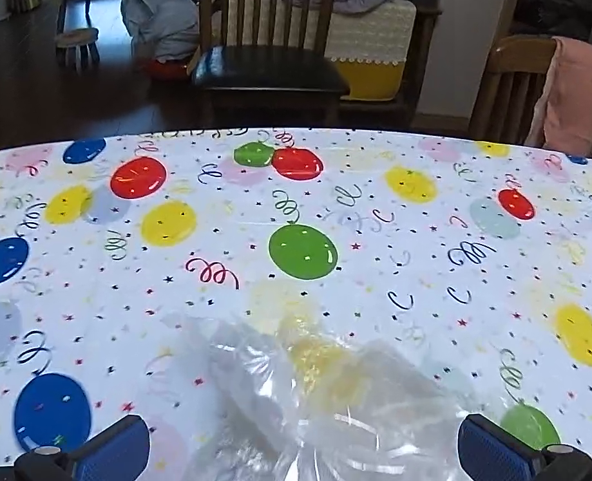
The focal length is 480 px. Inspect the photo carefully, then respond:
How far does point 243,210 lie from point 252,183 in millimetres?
34

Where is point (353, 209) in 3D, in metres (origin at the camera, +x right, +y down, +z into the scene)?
(0.041, -0.023, 0.346)

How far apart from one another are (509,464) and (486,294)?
8.23 inches

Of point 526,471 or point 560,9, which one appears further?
point 560,9

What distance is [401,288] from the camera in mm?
291

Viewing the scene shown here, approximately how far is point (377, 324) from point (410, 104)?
1803 millimetres

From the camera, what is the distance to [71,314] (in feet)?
0.827

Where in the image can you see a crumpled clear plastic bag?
[309,423]

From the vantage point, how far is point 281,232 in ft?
1.046

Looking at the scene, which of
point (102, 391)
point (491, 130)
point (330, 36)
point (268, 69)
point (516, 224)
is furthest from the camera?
point (330, 36)

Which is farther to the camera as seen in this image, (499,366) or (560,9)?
(560,9)

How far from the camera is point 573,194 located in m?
0.412

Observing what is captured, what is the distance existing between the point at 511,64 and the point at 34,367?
890mm

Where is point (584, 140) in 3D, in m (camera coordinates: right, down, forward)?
(0.629, -0.239, 0.914)

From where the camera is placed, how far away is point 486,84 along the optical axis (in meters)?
0.818

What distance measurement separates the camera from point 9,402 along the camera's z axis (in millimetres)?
205

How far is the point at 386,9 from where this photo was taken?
1.576 meters

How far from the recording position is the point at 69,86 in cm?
225.2
